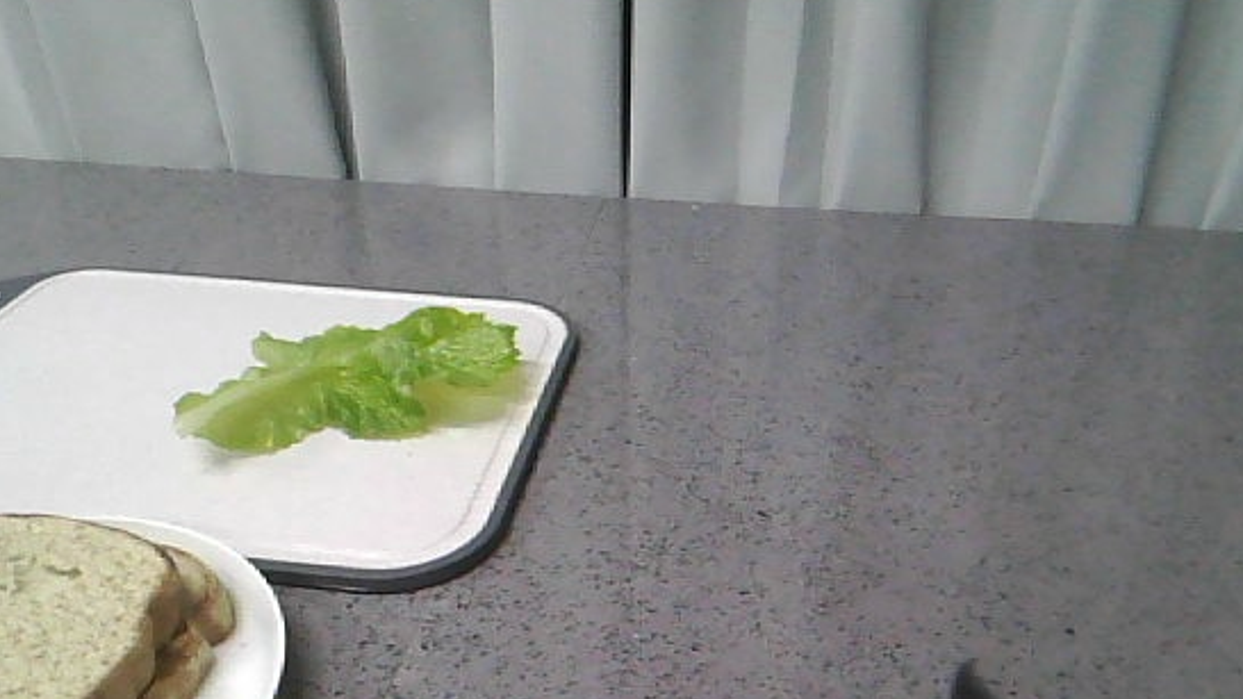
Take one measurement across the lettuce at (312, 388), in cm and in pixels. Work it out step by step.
Actual span ≈ 15.0 cm
Edges: (176, 410), (517, 356)
Span in pixels = √((517 - 176)² + (410 - 356)²) = 345 px
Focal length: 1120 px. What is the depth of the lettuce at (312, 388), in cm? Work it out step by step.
Distance from the camera = focal length × actual span / span in pixels = 1120 × 15.0 / 345 = 48.7 cm
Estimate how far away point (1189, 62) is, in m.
0.680
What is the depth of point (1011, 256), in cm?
69.4
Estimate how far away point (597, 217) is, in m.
0.742
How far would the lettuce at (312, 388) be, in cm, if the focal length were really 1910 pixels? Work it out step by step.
Distance from the camera = focal length × actual span / span in pixels = 1910 × 15.0 / 345 = 83.0 cm
